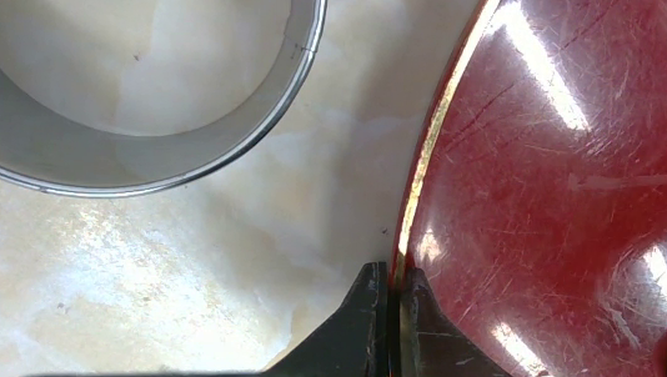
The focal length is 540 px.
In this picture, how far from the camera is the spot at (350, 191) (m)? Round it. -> 0.14 meters.
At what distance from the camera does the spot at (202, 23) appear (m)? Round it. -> 0.12 meters.
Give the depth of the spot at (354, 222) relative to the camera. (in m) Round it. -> 0.14 meters.
